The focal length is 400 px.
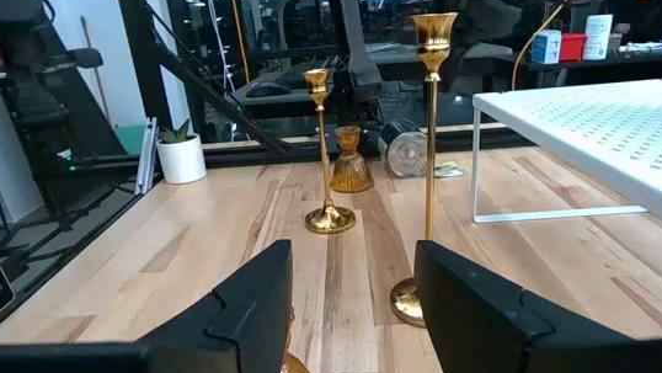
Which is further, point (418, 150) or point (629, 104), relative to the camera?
point (418, 150)

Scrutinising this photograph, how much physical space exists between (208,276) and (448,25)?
1.116 feet

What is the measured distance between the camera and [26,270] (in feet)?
1.453

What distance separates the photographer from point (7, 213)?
264.1 cm

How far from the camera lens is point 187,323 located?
0.062 metres

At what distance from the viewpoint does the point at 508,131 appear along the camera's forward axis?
79.9 centimetres

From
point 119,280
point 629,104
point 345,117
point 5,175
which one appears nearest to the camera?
point 629,104

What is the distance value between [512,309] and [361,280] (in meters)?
0.350

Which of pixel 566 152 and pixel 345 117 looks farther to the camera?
pixel 345 117

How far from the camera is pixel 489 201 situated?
553 millimetres

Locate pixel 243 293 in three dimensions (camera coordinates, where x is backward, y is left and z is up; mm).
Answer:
(-73, 16, -20)

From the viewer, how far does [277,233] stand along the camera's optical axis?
517 millimetres

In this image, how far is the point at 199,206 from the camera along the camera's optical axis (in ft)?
2.026

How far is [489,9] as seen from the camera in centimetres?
49.8

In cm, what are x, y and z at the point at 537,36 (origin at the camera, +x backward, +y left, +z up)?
(-233.8, -119.7, 87.2)

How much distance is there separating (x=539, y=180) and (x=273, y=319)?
2.029ft

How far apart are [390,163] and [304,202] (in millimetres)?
164

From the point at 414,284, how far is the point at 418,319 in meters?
0.043

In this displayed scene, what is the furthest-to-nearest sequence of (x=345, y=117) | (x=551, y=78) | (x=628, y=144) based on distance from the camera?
(x=551, y=78) > (x=345, y=117) > (x=628, y=144)

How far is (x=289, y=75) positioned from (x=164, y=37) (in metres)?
0.595

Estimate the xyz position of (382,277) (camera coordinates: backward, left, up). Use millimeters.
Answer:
(-411, -52, -93)

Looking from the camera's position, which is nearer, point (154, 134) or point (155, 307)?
point (155, 307)

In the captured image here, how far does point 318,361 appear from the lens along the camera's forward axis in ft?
1.031
